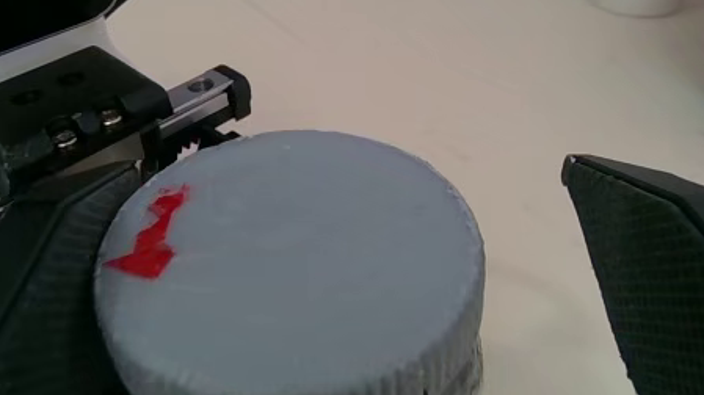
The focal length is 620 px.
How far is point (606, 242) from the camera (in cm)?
9.0
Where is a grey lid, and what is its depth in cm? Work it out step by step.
Pixel: (292, 311)
Endpoints: (96, 292), (482, 292)
Span in the image = 482 − 96 = 386 px
Actual span ≈ 4.5 cm
Distance from the camera = focal length × actual span / span in the image = 620 × 4.5 / 386 = 7.2 cm
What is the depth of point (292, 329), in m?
0.067
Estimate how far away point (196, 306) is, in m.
0.071
